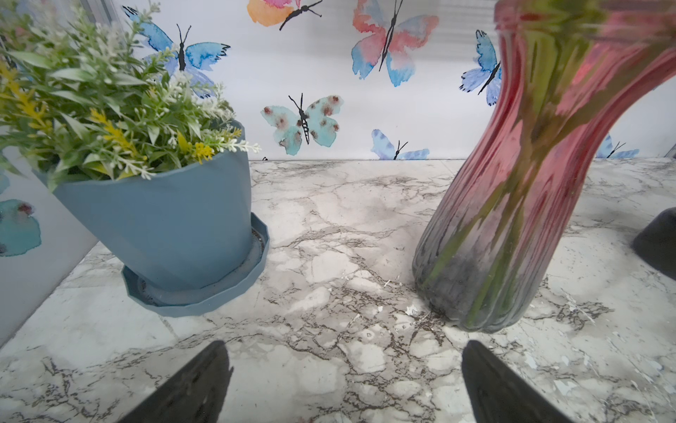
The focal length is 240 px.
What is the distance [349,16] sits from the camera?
37.8 cm

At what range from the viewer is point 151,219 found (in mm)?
165

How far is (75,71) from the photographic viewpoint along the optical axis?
134 mm

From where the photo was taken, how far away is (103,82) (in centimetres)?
14.2

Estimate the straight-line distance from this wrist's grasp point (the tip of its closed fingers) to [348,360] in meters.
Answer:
0.114

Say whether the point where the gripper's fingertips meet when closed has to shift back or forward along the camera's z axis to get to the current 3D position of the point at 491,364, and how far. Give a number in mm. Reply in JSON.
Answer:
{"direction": "back", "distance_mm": 17}

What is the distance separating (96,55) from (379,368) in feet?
0.902

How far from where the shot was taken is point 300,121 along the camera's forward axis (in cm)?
45.7

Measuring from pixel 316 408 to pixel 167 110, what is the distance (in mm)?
217

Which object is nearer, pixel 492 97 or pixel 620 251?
pixel 620 251

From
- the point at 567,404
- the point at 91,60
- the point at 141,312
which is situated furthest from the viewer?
the point at 141,312

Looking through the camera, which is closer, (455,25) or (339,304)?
(339,304)

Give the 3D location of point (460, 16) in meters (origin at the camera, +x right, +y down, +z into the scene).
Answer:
(0.198, -0.309, 0.392)

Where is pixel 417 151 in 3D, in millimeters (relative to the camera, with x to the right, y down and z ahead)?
(167, -130, 516)

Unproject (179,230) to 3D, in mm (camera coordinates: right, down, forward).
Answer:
(-125, 11, 182)

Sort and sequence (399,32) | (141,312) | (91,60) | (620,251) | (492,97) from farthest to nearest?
(492,97), (399,32), (620,251), (141,312), (91,60)

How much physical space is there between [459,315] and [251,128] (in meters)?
0.439

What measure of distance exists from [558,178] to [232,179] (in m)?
0.222

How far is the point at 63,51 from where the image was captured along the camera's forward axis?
140 millimetres

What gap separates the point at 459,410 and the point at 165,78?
0.313 m

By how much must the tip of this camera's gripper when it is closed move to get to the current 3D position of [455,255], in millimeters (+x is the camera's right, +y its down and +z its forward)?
(87, -22, 86)

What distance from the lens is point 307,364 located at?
189 millimetres

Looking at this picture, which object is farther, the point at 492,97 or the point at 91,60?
the point at 492,97

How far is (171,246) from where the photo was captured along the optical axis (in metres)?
0.186

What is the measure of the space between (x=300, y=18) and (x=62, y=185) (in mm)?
375

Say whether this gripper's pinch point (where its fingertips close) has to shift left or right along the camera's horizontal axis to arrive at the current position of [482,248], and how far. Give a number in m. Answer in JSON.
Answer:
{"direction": "right", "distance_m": 0.099}

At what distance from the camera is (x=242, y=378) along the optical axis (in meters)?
0.180
